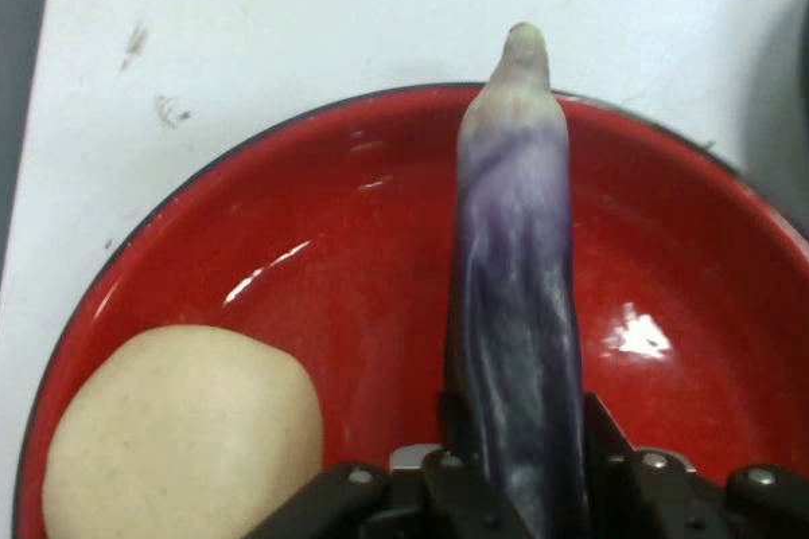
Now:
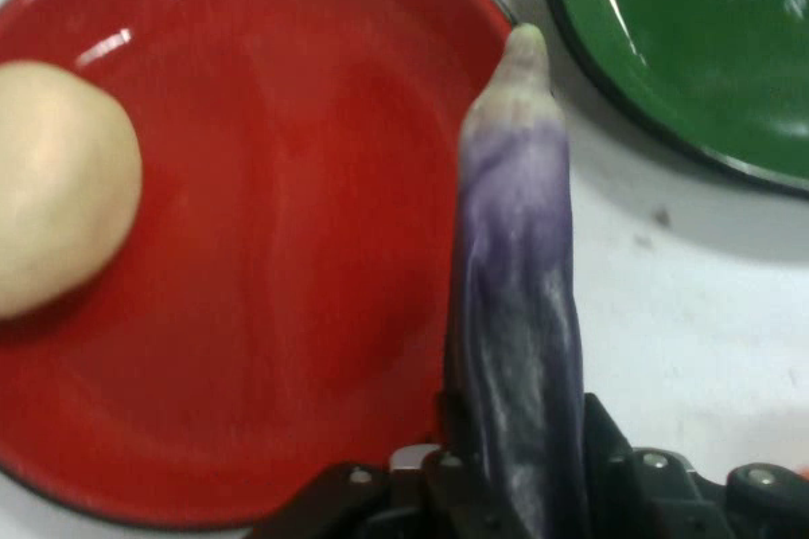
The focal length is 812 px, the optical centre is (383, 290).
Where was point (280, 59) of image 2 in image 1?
hidden
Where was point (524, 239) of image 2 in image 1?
moved
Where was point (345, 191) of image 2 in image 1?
hidden
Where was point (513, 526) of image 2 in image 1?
on the gripper
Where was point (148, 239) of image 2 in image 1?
hidden
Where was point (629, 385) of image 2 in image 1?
out of view
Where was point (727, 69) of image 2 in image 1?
out of view
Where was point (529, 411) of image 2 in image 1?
moved
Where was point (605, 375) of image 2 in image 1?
out of view
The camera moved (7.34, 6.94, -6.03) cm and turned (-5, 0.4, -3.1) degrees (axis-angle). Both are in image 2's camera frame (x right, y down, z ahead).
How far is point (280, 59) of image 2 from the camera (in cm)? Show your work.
Same point in image 1: hidden, so can't triangulate
Depth by eye ≈ 33.1 cm
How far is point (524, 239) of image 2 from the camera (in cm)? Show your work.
Same point in image 1: it moved, so can't triangulate
Depth by eye ≈ 17.0 cm
